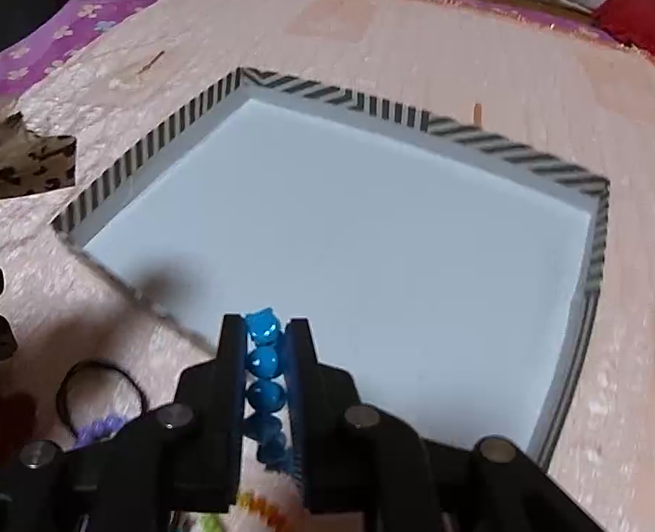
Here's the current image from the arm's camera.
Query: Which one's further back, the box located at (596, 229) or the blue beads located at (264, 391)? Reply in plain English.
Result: My answer is the box.
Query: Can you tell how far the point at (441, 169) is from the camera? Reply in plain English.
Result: Around 12.7 inches.
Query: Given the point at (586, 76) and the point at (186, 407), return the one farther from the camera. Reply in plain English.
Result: I'd go with the point at (586, 76).
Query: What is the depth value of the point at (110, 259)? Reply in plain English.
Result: Its depth is about 11.3 inches.
